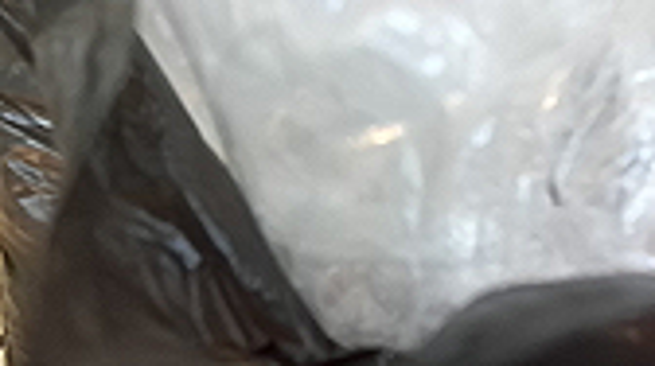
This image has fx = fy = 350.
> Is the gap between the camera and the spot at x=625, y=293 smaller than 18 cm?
Yep
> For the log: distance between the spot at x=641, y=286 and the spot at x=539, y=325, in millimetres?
58
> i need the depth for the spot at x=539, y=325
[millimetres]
111
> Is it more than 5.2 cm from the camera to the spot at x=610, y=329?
Yep
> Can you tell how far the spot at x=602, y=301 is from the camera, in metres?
0.123
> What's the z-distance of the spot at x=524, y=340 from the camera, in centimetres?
10.4
